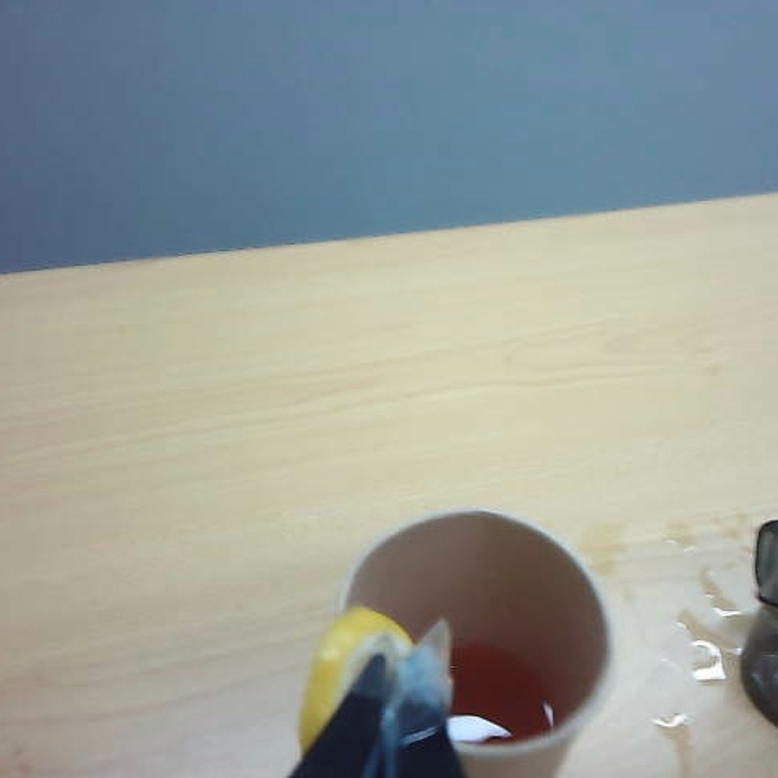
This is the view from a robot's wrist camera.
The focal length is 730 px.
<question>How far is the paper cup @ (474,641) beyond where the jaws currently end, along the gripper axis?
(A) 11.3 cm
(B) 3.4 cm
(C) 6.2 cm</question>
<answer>A</answer>
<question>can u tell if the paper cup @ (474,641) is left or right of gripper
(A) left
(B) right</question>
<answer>B</answer>
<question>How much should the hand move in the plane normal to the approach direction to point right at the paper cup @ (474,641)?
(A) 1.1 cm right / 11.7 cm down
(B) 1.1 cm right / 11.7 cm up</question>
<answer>A</answer>
